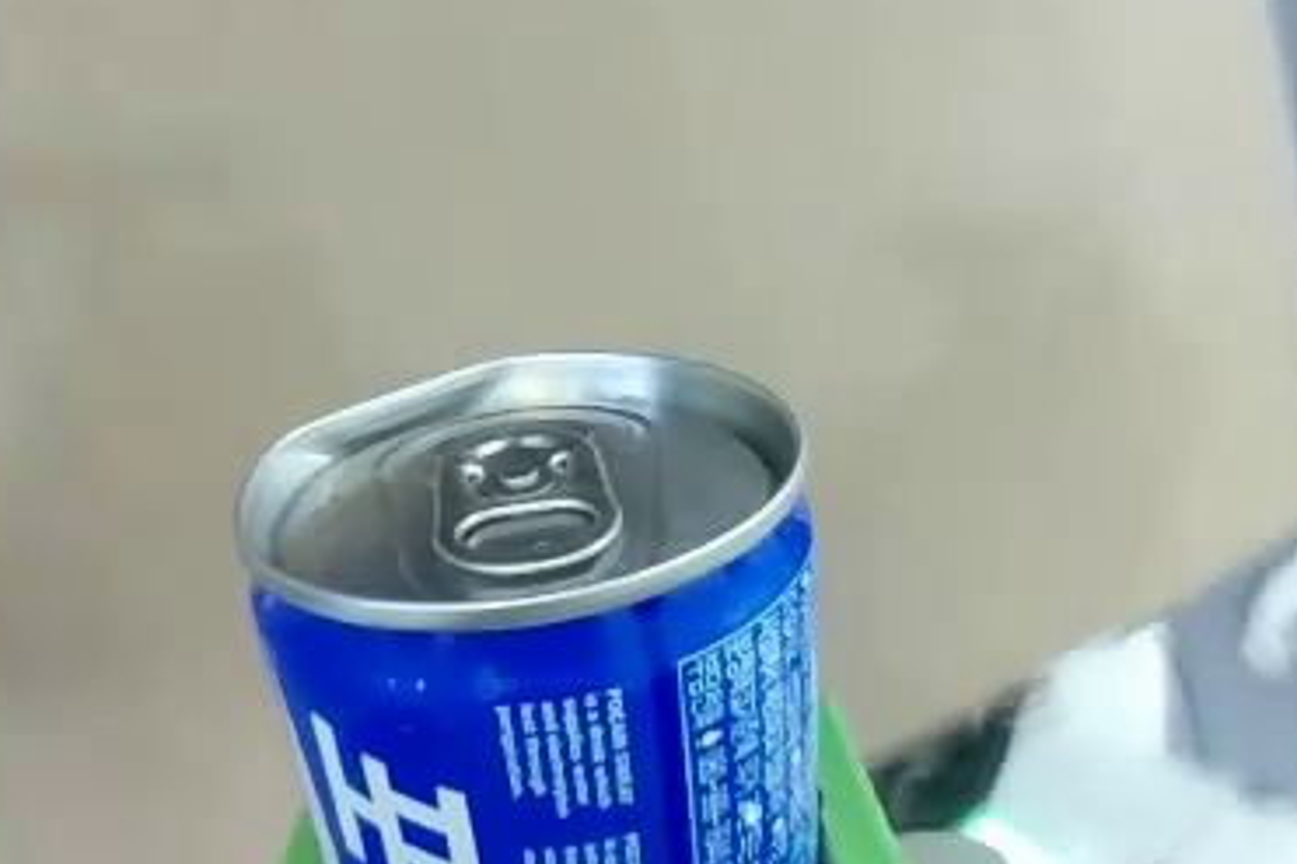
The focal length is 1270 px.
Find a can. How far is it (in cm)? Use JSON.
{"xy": [529, 568], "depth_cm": 9.6}
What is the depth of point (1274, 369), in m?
0.672
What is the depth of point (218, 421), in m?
0.469
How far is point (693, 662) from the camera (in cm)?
9.5
